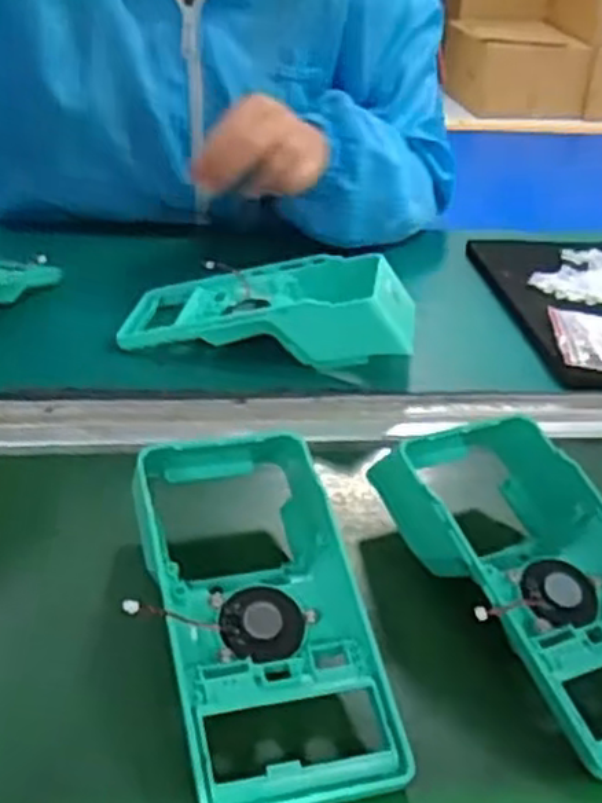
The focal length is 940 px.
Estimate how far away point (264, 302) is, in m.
0.590
